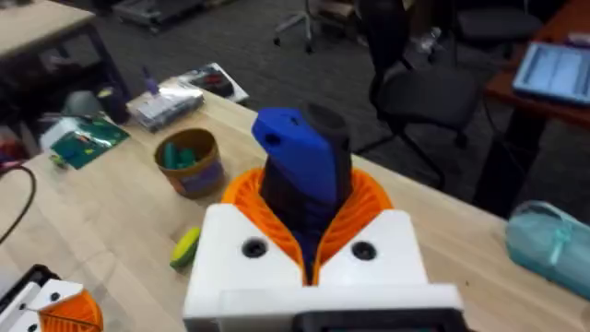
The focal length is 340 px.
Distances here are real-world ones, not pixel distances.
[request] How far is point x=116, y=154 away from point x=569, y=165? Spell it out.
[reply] Seven feet
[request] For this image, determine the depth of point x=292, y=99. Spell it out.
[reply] Nine feet
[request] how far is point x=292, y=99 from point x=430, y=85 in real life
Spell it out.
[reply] Four feet
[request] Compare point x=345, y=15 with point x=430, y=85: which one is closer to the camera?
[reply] Point x=430, y=85
